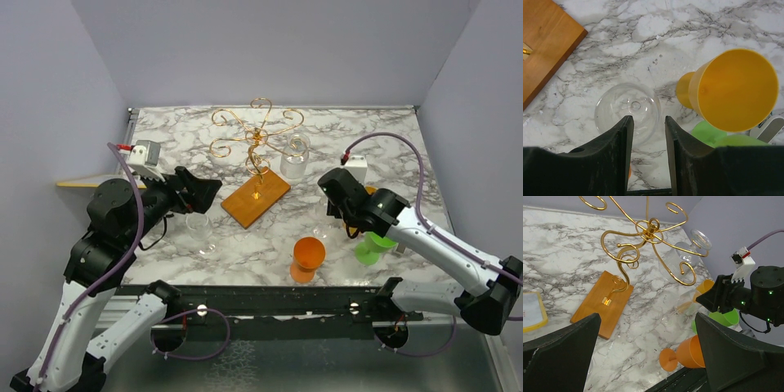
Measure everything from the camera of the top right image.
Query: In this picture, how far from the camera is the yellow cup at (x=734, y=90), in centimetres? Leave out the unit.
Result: 19.5
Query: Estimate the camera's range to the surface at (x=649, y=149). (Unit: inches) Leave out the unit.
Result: 12.9
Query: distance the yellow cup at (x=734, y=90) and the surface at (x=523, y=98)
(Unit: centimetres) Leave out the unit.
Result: 36.0
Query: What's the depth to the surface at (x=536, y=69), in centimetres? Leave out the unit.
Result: 29.6
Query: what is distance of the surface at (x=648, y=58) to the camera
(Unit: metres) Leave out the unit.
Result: 0.317
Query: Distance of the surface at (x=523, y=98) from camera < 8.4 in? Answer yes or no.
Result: No.
